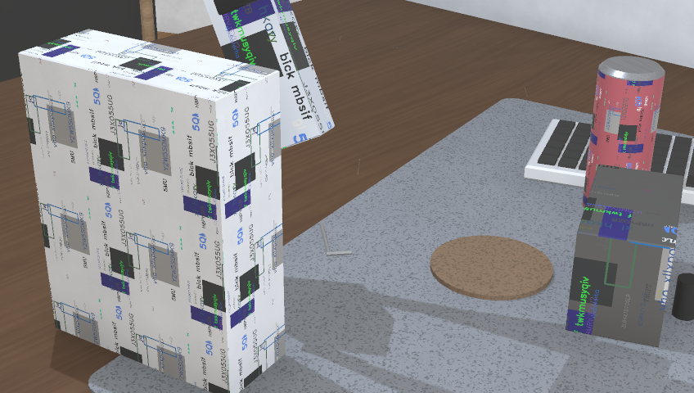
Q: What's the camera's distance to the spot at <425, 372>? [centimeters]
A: About 68.2 cm.
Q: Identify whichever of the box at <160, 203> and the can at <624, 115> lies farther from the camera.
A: The can.
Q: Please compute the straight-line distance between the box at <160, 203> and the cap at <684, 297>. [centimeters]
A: About 37.8 cm.
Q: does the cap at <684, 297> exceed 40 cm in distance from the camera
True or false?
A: True.
